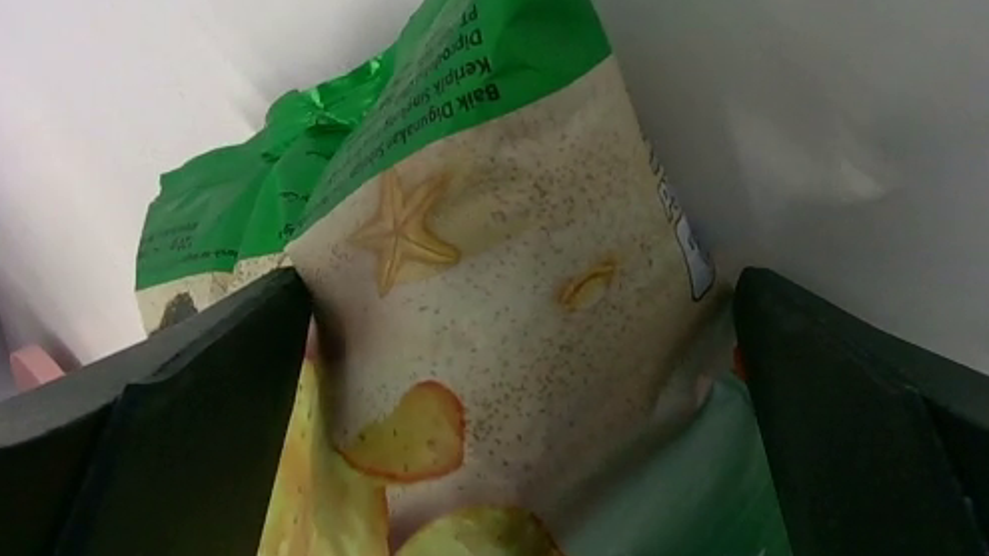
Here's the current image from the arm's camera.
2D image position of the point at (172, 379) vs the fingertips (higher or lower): Lower.
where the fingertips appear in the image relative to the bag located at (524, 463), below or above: Above.
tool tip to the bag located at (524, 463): 1.5 inches.
